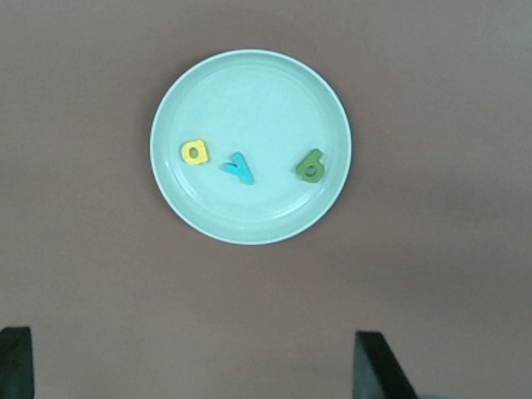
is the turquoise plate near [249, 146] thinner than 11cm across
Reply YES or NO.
NO.
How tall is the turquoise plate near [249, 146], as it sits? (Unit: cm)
1.8
